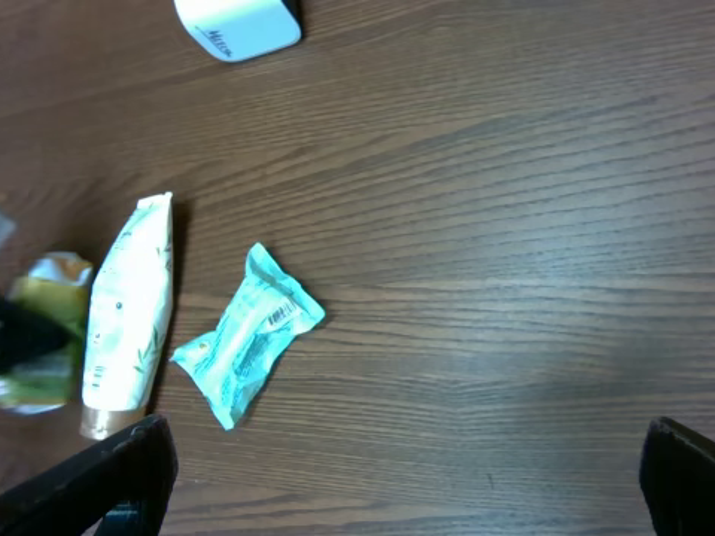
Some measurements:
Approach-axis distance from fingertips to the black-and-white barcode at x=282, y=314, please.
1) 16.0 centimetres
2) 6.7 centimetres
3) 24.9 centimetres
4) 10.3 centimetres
3) 24.9 centimetres
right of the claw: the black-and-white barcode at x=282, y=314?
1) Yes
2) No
2) No
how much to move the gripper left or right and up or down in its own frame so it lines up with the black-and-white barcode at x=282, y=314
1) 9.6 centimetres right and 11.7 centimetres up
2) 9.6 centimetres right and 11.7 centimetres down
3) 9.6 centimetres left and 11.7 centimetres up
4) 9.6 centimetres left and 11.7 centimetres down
4) 9.6 centimetres left and 11.7 centimetres down
